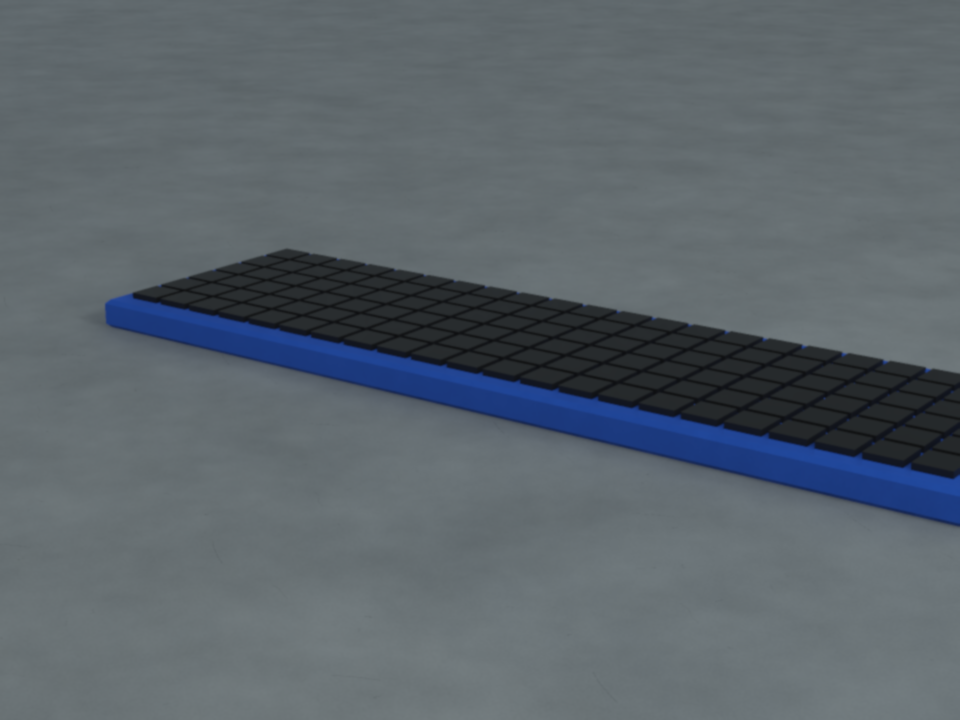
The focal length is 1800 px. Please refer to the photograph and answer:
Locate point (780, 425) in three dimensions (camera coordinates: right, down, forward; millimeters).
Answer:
(114, 25, 685)

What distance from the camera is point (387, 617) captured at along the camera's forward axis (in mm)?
563

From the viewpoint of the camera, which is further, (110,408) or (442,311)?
(442,311)

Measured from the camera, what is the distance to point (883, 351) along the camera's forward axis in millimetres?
835

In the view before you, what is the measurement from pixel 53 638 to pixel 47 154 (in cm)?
81.0

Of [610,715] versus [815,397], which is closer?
[610,715]

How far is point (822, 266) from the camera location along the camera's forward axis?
0.99 metres

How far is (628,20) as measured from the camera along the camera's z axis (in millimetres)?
2100

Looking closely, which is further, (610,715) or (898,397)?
(898,397)

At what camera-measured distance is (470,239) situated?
1.05 m

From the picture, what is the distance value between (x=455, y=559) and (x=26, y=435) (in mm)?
214

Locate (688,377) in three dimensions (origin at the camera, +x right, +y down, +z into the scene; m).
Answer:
(0.086, 0.007, 0.748)

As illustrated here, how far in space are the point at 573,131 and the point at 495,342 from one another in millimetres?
630

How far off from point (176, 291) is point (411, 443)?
0.21 m

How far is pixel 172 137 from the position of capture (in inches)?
53.90

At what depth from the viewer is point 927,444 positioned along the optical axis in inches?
26.19

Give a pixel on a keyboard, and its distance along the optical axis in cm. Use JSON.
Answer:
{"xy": [584, 373], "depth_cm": 75.3}

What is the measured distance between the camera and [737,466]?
0.68 metres
